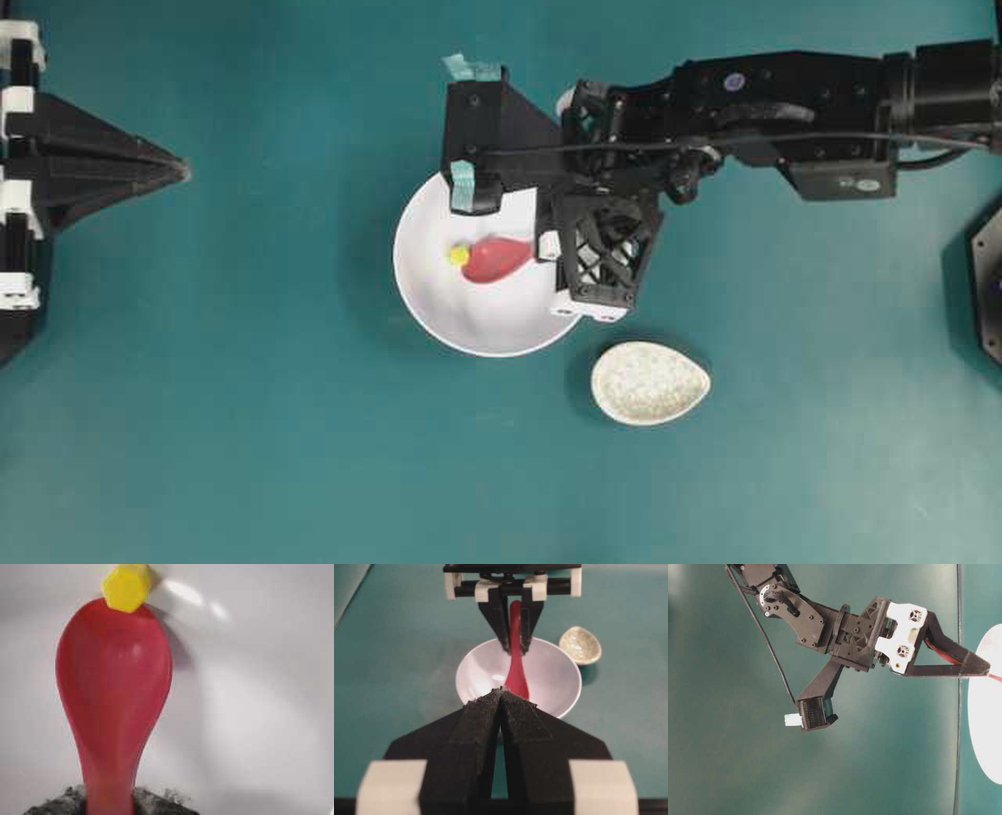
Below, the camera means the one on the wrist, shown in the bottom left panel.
Find the distance between the tiny yellow hexagonal prism block near (128, 585) and the camera. Use millimetres. Spell it out.
Two hundred two millimetres
Quick check: width of the tiny yellow hexagonal prism block near (128, 585) (millimetres)? Spell it out.
Eighteen millimetres
